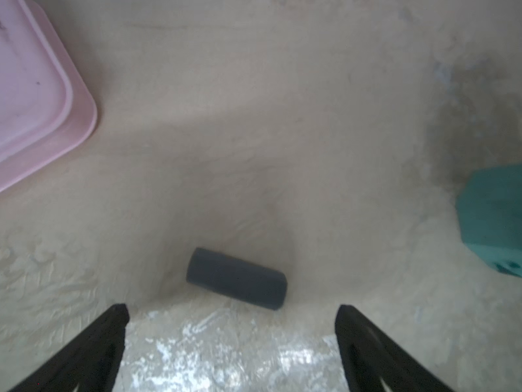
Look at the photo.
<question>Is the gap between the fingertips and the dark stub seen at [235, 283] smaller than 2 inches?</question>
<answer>yes</answer>
